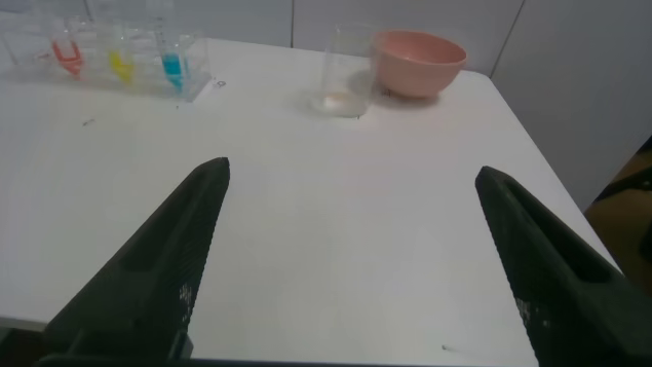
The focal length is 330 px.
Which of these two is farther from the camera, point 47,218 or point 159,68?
point 159,68

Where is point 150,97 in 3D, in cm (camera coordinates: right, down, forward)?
(-25.1, -12.3, 47.3)

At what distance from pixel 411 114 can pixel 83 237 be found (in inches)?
16.67

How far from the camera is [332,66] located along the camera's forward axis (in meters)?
0.448

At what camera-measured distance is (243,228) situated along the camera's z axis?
302mm

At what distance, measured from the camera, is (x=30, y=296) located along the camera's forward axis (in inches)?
9.31

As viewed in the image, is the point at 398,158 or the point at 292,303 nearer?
the point at 292,303

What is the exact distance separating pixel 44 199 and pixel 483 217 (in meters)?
0.428

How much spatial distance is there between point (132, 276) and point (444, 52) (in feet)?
1.909

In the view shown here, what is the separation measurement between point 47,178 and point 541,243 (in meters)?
0.416

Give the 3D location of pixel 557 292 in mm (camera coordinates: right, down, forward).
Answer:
(54, 26, 78)

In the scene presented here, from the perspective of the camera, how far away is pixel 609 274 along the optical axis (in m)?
0.076

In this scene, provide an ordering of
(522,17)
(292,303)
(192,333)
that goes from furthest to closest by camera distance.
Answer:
(522,17) → (292,303) → (192,333)

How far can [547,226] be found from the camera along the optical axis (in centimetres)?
8.9

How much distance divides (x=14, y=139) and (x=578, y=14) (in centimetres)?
86.3

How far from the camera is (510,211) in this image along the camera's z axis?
9.8 centimetres

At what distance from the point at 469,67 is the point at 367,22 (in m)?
0.221

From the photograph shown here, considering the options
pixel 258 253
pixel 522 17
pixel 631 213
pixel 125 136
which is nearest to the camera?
pixel 258 253

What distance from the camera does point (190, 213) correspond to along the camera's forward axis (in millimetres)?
90

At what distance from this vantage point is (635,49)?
618mm

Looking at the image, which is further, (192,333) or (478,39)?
(478,39)

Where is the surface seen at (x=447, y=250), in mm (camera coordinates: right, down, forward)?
(111, 61, 305)

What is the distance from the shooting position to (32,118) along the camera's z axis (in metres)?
0.407
